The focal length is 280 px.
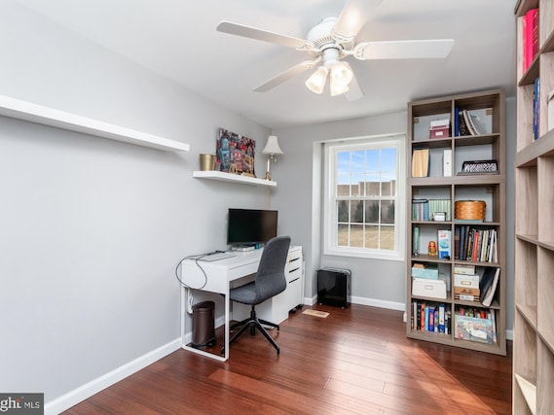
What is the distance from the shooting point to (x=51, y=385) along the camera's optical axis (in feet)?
5.80

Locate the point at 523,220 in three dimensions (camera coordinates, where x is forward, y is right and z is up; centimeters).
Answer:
(138, 125, -6)

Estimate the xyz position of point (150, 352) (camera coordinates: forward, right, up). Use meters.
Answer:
(2.34, -1.03, -1.19)

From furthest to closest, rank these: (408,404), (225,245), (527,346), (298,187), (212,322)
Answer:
(298,187) > (225,245) > (212,322) > (408,404) > (527,346)

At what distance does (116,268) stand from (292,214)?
2214 millimetres

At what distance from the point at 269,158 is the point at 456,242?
2.28m

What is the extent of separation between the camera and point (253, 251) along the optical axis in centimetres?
310

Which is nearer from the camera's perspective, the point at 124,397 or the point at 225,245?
the point at 124,397

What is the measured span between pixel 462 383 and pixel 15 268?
2998 millimetres

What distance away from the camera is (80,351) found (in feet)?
6.24

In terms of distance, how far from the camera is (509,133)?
2.68m

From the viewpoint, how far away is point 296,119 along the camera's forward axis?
3475mm

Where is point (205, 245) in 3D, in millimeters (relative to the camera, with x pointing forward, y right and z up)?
(2884, -714, -385)

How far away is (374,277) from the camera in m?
3.54

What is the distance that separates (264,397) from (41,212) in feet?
5.94

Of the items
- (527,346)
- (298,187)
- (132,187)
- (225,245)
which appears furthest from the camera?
(298,187)

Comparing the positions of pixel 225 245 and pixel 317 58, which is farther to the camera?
pixel 225 245

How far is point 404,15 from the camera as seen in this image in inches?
61.4

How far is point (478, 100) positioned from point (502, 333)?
214 centimetres

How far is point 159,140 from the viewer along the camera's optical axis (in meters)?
2.13

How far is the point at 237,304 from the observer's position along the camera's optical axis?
321 centimetres

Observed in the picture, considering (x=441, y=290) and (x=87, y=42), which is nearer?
(x=87, y=42)

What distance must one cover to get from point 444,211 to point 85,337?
318cm
